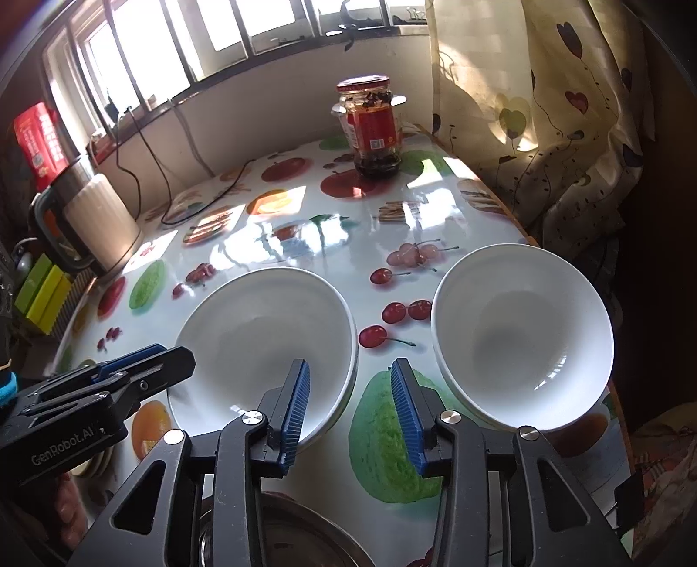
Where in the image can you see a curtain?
(544, 109)

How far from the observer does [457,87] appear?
0.326 m

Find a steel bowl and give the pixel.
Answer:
[282,536]

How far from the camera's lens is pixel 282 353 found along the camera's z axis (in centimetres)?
16.0

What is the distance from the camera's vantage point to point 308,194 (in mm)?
342

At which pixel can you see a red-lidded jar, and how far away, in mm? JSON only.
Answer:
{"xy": [372, 126], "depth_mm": 274}

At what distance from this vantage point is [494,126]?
0.322 m

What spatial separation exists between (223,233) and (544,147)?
0.515 meters

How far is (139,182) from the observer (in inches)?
18.85

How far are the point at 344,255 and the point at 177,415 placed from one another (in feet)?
0.644

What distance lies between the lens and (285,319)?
0.520 feet

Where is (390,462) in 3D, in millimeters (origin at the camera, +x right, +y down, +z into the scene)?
(26, 102, 140)

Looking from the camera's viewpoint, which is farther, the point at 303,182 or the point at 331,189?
the point at 303,182

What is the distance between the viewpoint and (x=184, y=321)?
0.249 metres

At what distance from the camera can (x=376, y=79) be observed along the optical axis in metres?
0.231

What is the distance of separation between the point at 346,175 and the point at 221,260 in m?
0.206

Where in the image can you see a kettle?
(99, 219)

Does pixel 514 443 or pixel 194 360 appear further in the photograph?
pixel 194 360

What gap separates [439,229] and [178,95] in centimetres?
60.6

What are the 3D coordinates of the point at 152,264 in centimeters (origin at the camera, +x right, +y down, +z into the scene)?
(-30.9, -5.1, 33.9)

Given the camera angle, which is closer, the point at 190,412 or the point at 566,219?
the point at 190,412
